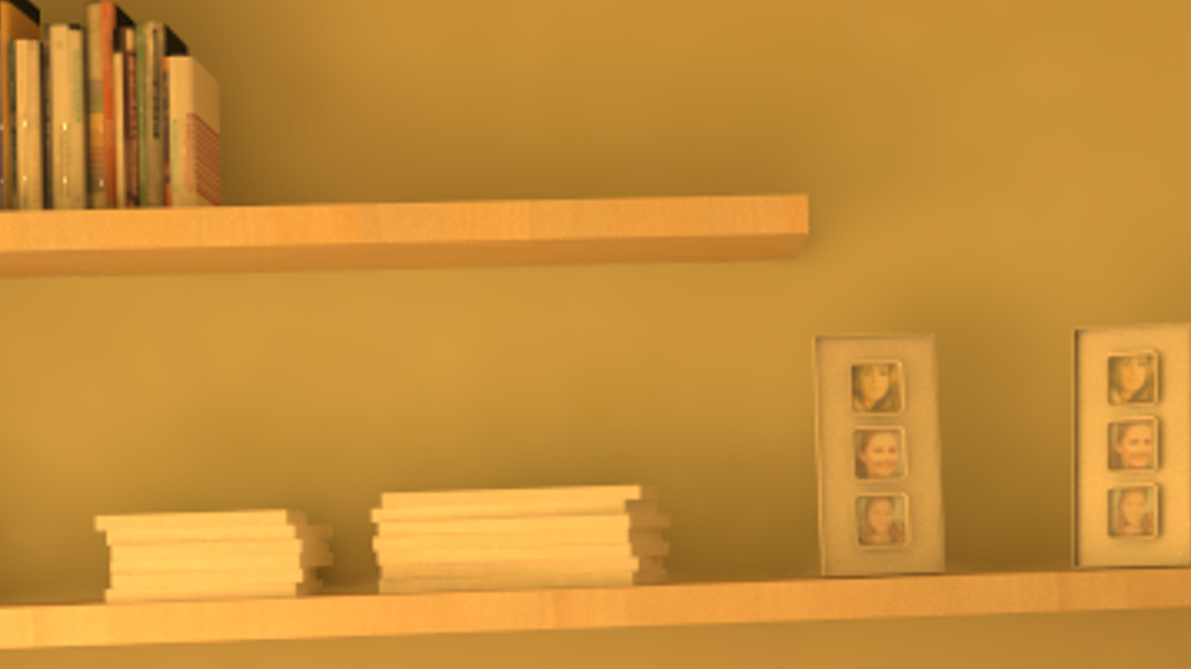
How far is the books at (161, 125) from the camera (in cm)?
314.7
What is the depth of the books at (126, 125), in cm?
314.4
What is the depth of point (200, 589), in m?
3.13
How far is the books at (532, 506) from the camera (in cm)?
317.9
